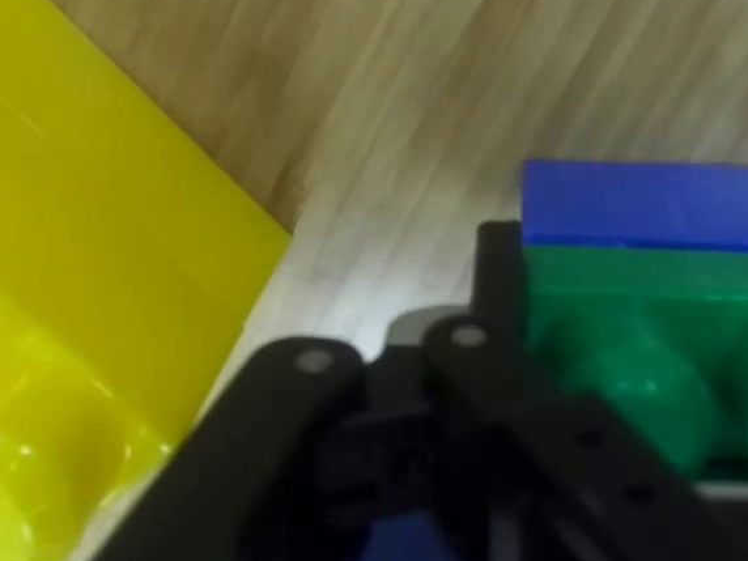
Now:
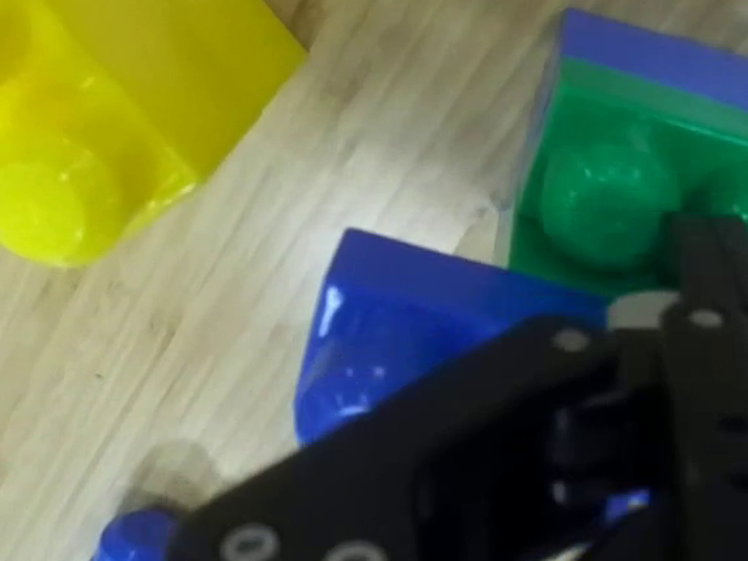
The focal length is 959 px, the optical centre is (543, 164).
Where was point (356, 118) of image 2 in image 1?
[354, 297]
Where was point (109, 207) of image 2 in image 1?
[58, 506]
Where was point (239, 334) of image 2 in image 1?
hidden
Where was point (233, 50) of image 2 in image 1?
[204, 257]
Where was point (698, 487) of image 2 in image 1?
on the gripper
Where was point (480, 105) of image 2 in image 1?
hidden
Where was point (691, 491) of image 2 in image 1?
on the gripper
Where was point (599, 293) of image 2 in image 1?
hidden
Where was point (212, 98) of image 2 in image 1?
[181, 328]
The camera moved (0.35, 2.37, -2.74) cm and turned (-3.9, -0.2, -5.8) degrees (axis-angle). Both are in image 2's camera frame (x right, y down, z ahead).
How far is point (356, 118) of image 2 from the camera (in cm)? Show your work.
Same point in image 1: (354, 297)
Lens distortion: small
Corrected for the turn = (354, 297) rotated by (3.9, 0.2, 5.8) degrees = (350, 212)
Disparity in y = 212 - 118 = 94 px
Pixels from centre = 212 - 164 = 48 px
Depth = (focal length · move down - pixels from centre · move ahead) / disparity = (959 · 2.37 - 48 · (-2.74)) / 94 = (2272.83 - (-131.52)) / 94 = 2404.35 / 94 = 25.6 cm
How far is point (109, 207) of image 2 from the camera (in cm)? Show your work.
Same point in image 1: (58, 506)
Lens distortion: small
Corrected for the turn = (58, 506) rotated by (3.9, 0.2, 5.8) degrees = (44, 385)
Disparity in y = 385 - 207 = 178 px
Pixels from centre = 385 - 164 = 221 px
Depth = (focal length · move down - pixels from centre · move ahead) / disparity = (959 · 2.37 - 221 · (-2.74)) / 178 = (2272.83 - (-605.54)) / 178 = 2878.37 / 178 = 16.2 cm
